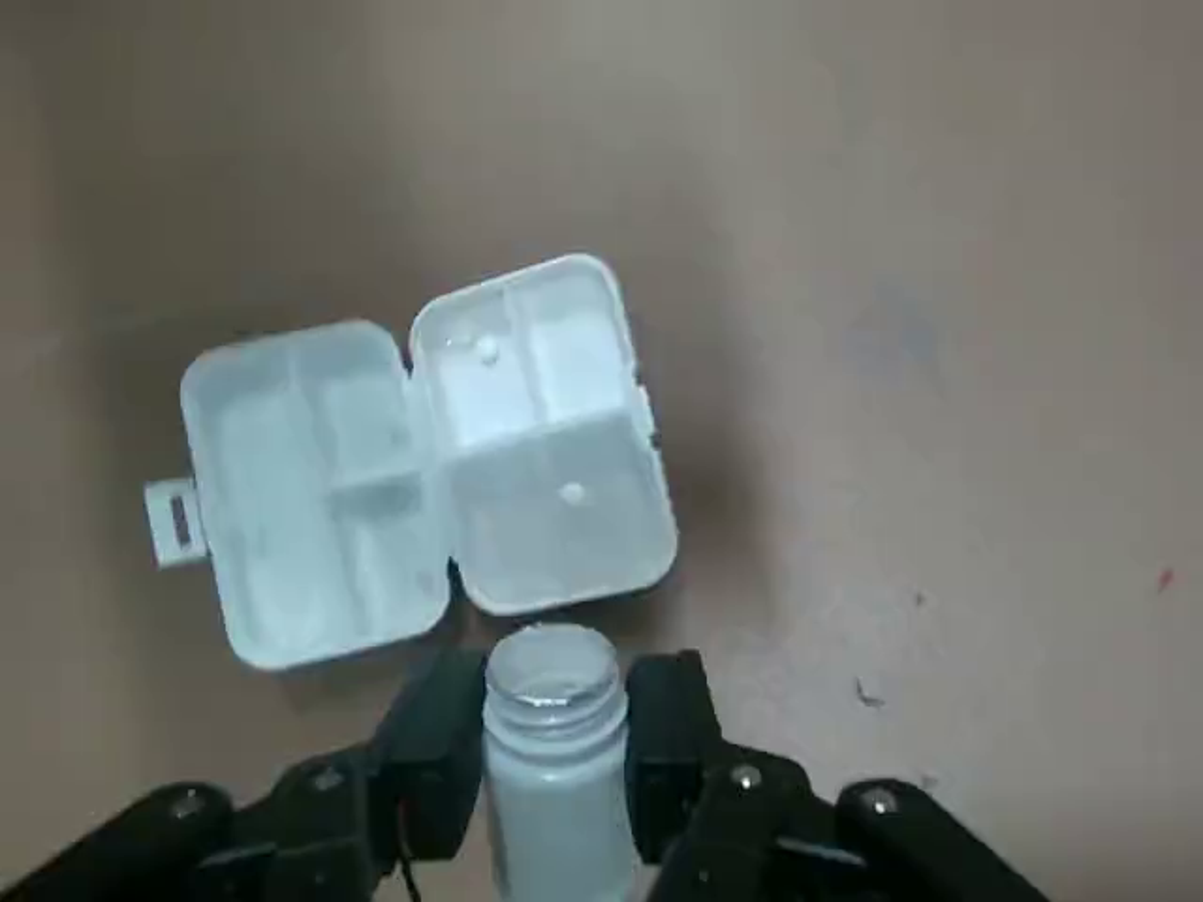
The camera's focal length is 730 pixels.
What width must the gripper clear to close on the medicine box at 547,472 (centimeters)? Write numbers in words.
Eleven centimetres
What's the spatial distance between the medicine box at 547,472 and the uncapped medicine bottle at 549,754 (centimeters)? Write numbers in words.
Thirteen centimetres
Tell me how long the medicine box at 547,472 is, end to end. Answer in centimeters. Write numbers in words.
Sixteen centimetres
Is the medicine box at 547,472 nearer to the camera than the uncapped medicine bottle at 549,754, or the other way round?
The uncapped medicine bottle
